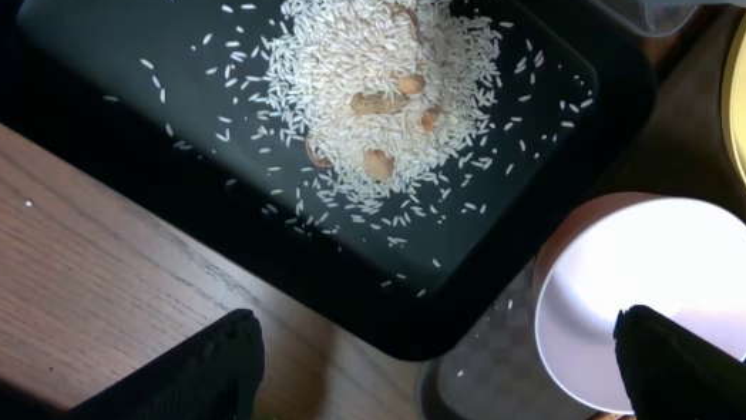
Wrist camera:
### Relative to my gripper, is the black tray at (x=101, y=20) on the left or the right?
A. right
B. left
B

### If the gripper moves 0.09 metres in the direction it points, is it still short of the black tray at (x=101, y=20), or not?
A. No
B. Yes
B

